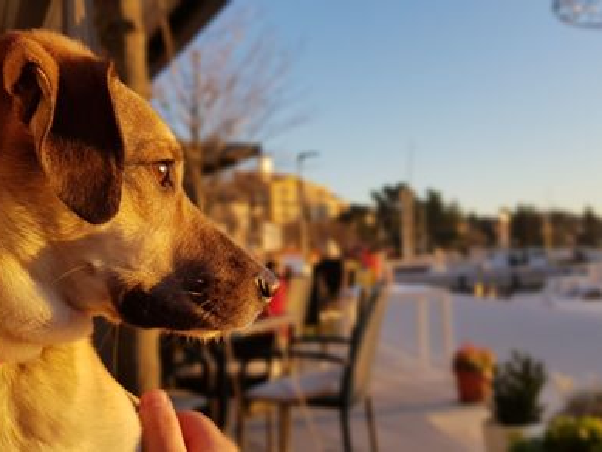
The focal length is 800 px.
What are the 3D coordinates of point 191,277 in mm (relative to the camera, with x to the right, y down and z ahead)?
(-152, 72, 1113)

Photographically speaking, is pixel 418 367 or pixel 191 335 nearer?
pixel 191 335

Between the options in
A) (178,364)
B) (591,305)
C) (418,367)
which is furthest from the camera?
(591,305)

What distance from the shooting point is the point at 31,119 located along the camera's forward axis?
832 mm

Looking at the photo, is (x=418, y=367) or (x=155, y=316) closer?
(x=155, y=316)

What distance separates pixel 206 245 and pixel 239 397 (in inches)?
126

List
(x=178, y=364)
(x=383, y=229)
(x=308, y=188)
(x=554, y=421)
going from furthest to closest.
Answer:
(x=383, y=229), (x=308, y=188), (x=178, y=364), (x=554, y=421)

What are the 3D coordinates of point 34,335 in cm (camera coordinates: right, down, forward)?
(-32, 13, 98)

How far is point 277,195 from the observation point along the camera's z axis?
49.0 ft

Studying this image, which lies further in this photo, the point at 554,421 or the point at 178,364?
the point at 178,364

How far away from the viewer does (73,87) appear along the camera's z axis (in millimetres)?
866

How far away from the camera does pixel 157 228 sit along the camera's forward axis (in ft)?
3.56

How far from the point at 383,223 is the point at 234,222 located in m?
34.8

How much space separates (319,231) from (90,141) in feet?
76.6

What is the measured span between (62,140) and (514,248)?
218 feet

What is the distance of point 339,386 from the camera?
4.13 m

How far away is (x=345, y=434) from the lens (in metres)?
4.15

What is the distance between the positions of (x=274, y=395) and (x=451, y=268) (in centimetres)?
4057

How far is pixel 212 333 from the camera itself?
3.71 ft

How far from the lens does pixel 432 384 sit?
725 cm

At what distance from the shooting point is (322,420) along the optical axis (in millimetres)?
5857

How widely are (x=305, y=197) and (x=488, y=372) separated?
1211 cm

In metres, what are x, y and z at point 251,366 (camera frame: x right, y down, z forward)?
(-0.35, 0.99, 5.70)
